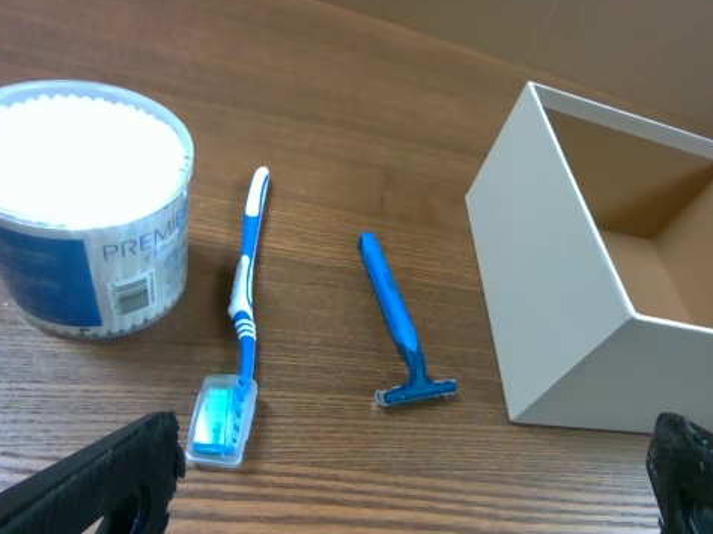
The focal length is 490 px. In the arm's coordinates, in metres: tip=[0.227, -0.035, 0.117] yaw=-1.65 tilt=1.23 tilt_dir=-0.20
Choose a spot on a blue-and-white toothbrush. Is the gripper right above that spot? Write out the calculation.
Blue-and-white toothbrush: pixel (244, 295)
Going straight down, the gripper lands: below the image
Error right in the image: about -0.050 m
Error up in the image: about 0.117 m
Image right, in the arm's axes = (cos(yaw), sin(yaw)) = (cos(-1.65), sin(-1.65)) = (-0.079, -0.997)
Image up, in the arm's axes = (-sin(yaw), cos(yaw)) = (0.997, -0.079)
Move = error right * image right + error up * image up = -0.050 * (-0.079, -0.997) + 0.117 * (0.997, -0.079) = (0.121, 0.041) m
New position = tip + move = (0.227, -0.035) + (0.121, 0.041) = (0.348, 0.006) m
Distance to move = sqrt(0.121^2 + 0.041^2) = 0.128 m
Lined up (within 0.02 m)? 0.128 >= 0.02, so no
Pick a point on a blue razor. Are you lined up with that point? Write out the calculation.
Blue razor: pixel (394, 315)
Going straight down, the gripper lands: below the image
Error right in the image: about 0.029 m
Error up in the image: about 0.124 m
Image right, in the arm's axes = (cos(yaw), sin(yaw)) = (cos(-1.65), sin(-1.65)) = (-0.079, -0.997)
Image up, in the arm's axes = (-sin(yaw), cos(yaw)) = (0.997, -0.079)
Move = error right * image right + error up * image up = 0.029 * (-0.079, -0.997) + 0.124 * (0.997, -0.079) = (0.121, -0.039) m
New position = tip + move = (0.227, -0.035) + (0.121, -0.039) = (0.348, -0.074) m
Distance to move = sqrt(0.121^2 + (-0.039)^2) = 0.127 m
Lined up (within 0.02 m)? 0.127 >= 0.02, so no
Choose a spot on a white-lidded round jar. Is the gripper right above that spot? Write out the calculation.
White-lidded round jar: pixel (72, 205)
Going straight down, the gripper lands: below the image
Error right in the image: about -0.110 m
Error up in the image: about 0.092 m
Image right, in the arm's axes = (cos(yaw), sin(yaw)) = (cos(-1.65), sin(-1.65)) = (-0.079, -0.997)
Image up, in the arm's axes = (-sin(yaw), cos(yaw)) = (0.997, -0.079)
Move = error right * image right + error up * image up = -0.110 * (-0.079, -0.997) + 0.092 * (0.997, -0.079) = (0.100, 0.102) m
New position = tip + move = (0.227, -0.035) + (0.100, 0.102) = (0.327, 0.067) m
Distance to move = sqrt(0.100^2 + 0.102^2) = 0.143 m
Lined up (within 0.02 m)? 0.143 >= 0.02, so no
